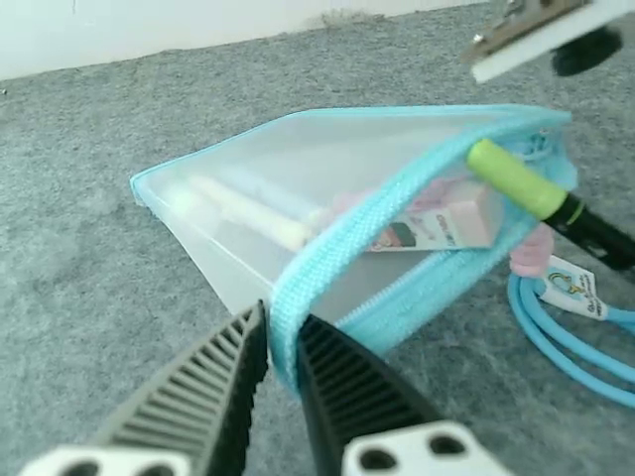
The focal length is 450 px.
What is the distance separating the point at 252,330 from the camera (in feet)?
0.362

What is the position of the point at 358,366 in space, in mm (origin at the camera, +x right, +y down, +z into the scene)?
(9, 28, 100)

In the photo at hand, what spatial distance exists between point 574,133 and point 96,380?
30.8 cm

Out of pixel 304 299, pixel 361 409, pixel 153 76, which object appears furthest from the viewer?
pixel 153 76

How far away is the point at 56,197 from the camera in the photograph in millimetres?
295

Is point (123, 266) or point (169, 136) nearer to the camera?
point (123, 266)

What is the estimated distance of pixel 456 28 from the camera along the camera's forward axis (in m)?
0.384

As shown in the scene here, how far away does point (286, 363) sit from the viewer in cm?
11.4

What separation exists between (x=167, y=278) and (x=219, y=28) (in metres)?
0.277

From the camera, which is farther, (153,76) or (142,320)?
(153,76)

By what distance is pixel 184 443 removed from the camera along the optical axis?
0.258 ft

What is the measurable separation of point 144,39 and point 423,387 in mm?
394

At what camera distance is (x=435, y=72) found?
13.59 inches

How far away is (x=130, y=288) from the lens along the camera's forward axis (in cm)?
24.2

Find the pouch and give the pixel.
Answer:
(298, 183)

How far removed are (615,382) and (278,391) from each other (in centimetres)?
14.2

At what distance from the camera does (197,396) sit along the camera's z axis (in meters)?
0.089

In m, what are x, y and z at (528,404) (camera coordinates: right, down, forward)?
(0.087, 0.068, 0.185)
